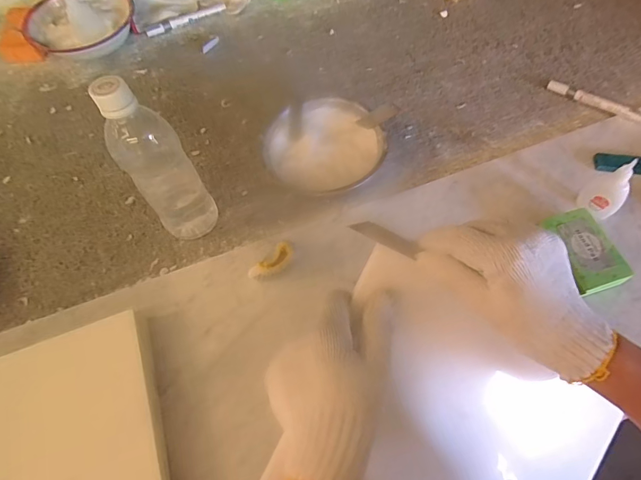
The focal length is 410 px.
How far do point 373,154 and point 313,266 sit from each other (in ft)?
0.546

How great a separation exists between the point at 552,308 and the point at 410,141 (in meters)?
0.362

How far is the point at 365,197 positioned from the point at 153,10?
530 millimetres

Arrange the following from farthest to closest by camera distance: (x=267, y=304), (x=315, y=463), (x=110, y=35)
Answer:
(x=110, y=35) → (x=267, y=304) → (x=315, y=463)

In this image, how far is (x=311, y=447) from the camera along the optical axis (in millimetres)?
266

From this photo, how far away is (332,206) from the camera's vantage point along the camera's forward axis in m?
0.524

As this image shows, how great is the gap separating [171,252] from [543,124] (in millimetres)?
540

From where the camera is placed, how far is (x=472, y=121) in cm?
57.5

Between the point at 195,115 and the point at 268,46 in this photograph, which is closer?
the point at 195,115

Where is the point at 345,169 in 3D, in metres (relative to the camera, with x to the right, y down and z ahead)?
(0.034, -0.091, 0.519)

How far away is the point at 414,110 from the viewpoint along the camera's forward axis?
597 millimetres

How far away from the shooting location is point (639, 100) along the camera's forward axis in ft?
1.851

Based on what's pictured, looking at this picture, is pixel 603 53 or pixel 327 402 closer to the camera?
pixel 327 402

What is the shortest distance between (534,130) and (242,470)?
0.559 m

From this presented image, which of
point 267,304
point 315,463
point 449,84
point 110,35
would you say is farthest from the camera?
point 110,35

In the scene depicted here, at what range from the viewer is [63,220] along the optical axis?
0.548m

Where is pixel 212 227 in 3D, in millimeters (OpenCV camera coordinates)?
(-134, -16, 524)

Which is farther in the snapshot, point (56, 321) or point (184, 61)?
point (184, 61)

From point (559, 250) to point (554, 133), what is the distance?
0.354m

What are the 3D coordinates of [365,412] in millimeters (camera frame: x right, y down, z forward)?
(31, 116, 270)

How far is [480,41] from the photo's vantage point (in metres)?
0.659

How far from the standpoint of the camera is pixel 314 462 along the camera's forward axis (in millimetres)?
262

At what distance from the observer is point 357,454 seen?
10.35 inches
